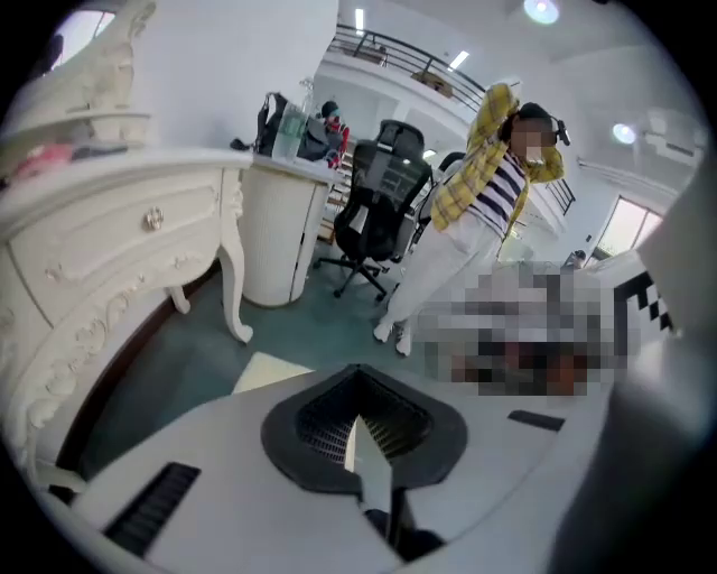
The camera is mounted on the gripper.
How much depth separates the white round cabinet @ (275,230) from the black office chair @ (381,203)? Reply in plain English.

Close to 29.2 centimetres.

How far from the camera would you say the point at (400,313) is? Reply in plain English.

Its depth is about 102.6 centimetres.

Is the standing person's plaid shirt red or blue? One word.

Yellow

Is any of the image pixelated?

Yes, the person's face and an area at the right are pixelated.

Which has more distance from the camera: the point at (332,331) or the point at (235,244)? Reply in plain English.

The point at (332,331).

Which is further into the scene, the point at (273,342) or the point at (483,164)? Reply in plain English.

It would be the point at (273,342).

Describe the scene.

A fisheye view shows a bright indoor space with an ornate white dressing table on the left, a curved white cabinet and a black mesh office chair. A person in a yellow plaid shirt and white trousers stands with their arms raised to their head. A pale gripper with a black centre fills the foreground, and a railing runs along an upper level behind.

